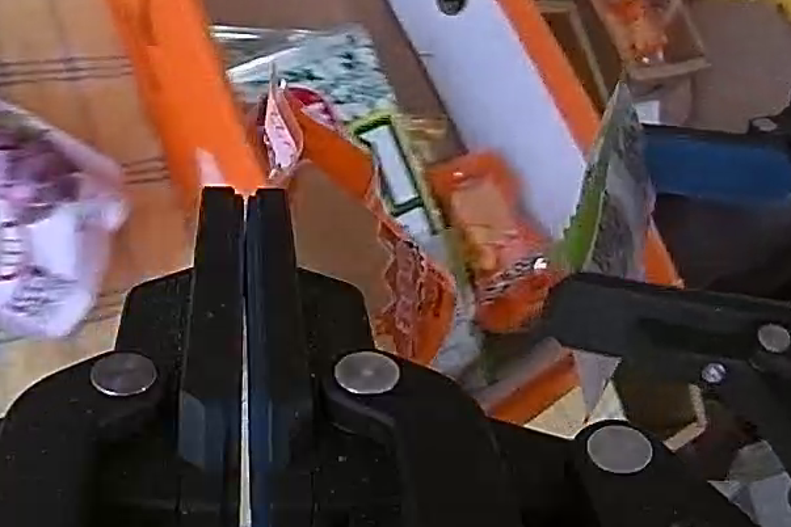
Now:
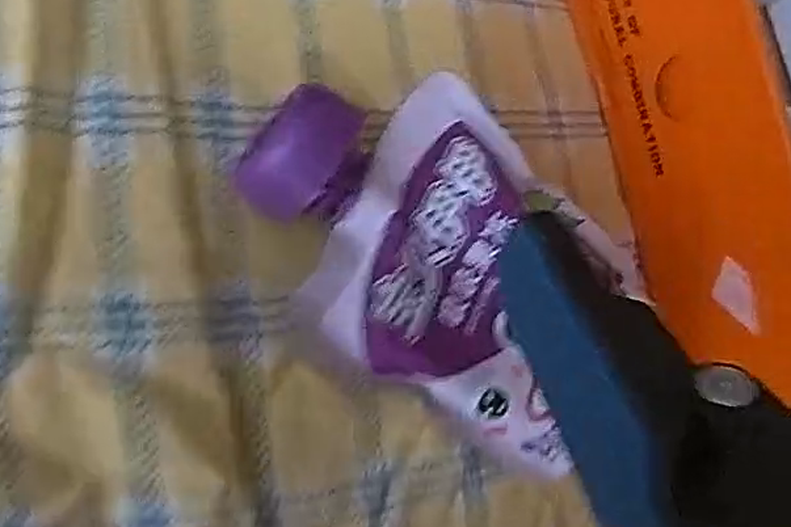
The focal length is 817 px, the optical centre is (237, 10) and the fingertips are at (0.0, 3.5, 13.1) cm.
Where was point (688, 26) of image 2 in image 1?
out of view
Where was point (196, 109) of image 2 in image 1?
out of view
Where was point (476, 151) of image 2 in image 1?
out of view
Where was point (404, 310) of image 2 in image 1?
out of view
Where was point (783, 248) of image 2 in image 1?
[218, 131]
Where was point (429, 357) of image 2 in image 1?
out of view
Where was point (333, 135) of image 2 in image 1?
out of view
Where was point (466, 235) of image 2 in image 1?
out of view
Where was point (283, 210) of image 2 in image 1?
out of view
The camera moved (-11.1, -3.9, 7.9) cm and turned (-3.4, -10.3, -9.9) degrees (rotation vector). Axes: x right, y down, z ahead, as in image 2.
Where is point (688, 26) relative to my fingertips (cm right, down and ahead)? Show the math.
Same point in image 1: out of view, so can't triangulate
Depth ≈ 22.1 cm
Right of the camera ≈ 13.7 cm
Down from the camera ≈ 0.5 cm
From the fingertips = (right, down, depth) − fingertips = (13.7, 0.5, 22.1) − (0.0, 3.5, 13.1) = (13.7, -3.0, 9.0) cm
Is that point where the fingertips would close? no
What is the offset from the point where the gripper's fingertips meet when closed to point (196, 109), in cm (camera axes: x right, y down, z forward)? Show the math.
Same point in image 1: out of view, so can't triangulate
Depth ≈ 19.2 cm
Right of the camera = (x − centre x) × depth / focal length = (196 − 237) × 19.2 / 817 = -1.0 cm
Down from the camera = (y − centre y) × depth / focal length = (109 − 10) × 19.2 / 817 = 2.3 cm
From the fingertips = (right, down, depth) − fingertips = (-1.0, 2.3, 19.2) − (0.0, 3.5, 13.1) = (-1.0, -1.2, 6.1) cm
Is that point where the fingertips would close? no
